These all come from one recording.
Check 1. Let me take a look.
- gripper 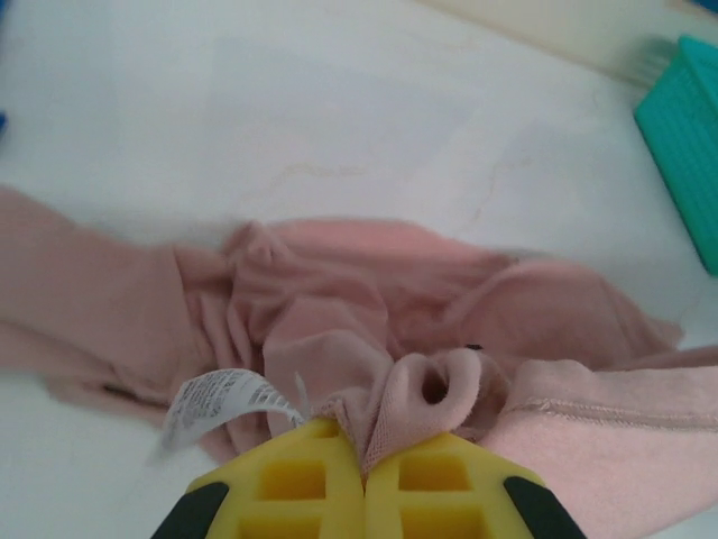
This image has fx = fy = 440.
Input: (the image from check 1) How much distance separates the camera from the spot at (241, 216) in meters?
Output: 0.321 m
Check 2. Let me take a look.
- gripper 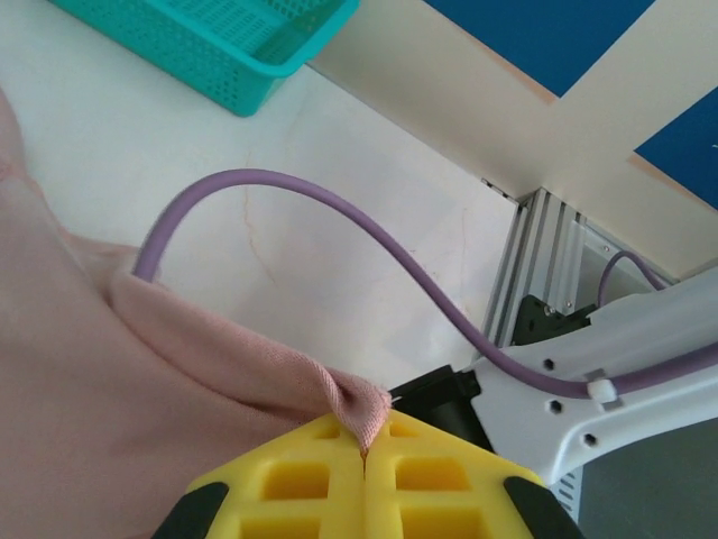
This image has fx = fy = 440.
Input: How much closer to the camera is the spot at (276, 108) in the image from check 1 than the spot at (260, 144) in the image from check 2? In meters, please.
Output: 0.135 m
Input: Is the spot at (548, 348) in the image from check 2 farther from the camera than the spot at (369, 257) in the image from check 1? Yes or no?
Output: no
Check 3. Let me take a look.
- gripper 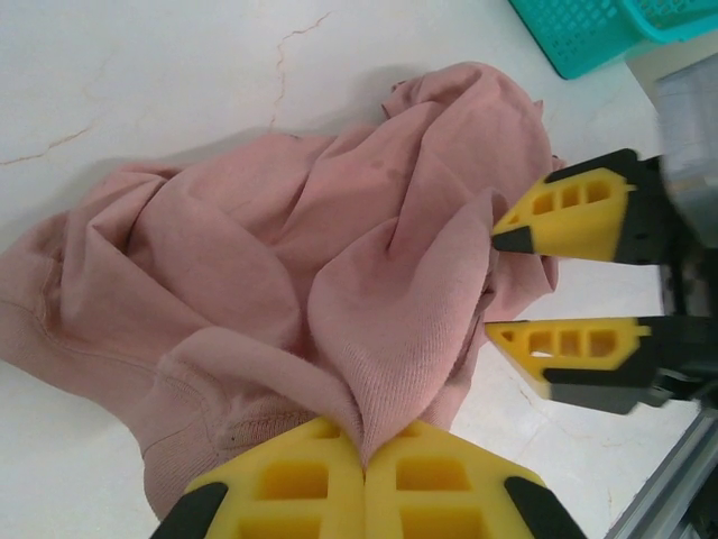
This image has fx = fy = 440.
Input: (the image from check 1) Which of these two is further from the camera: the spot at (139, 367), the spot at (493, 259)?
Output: the spot at (493, 259)
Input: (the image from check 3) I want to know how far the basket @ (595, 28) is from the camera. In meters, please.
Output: 0.440 m
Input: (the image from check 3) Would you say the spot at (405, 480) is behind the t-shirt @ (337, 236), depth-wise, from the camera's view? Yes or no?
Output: no
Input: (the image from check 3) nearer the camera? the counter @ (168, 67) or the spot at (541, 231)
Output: the spot at (541, 231)
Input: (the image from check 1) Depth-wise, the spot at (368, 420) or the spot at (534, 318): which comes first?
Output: the spot at (368, 420)
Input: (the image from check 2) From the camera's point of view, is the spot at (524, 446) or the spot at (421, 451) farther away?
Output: the spot at (524, 446)
